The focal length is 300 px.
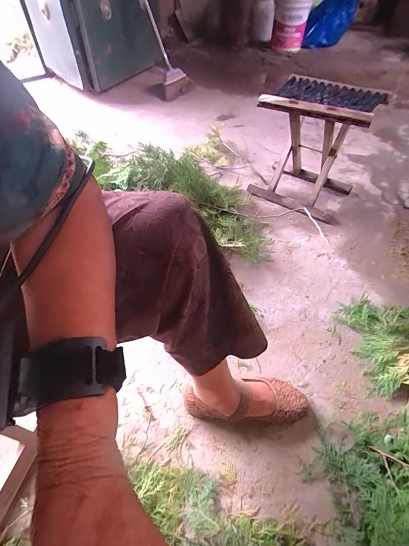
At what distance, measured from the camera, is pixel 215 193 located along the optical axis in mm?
945

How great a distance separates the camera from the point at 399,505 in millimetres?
455

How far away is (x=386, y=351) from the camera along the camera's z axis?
0.631 m

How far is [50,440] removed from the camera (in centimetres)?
15.5

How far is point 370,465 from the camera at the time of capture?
51.3cm

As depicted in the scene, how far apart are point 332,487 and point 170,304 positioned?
451 mm

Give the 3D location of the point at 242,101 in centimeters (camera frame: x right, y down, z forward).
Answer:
(22.6, -102.0, 176.1)

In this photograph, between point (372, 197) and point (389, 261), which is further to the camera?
point (372, 197)

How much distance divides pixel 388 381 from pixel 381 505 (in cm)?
21.8

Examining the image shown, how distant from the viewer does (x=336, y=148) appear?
89.2 cm

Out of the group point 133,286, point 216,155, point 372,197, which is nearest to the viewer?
point 133,286

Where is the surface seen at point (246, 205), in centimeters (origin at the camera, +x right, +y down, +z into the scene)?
(14.2, -22.6, 99.9)

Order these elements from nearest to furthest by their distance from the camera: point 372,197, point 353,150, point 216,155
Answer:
1. point 372,197
2. point 216,155
3. point 353,150

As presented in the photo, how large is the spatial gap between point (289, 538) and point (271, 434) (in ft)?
0.477

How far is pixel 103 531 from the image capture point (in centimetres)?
13.2

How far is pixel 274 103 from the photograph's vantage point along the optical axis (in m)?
0.875

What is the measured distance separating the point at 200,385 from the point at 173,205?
0.336m

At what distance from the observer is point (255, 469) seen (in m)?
0.517

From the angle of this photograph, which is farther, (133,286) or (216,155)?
(216,155)

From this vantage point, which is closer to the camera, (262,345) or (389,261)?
(262,345)

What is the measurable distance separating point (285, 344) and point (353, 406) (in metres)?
0.175

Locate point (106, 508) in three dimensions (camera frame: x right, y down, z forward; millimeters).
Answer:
(-46, 111, 139)

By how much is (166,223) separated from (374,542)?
54.8 cm
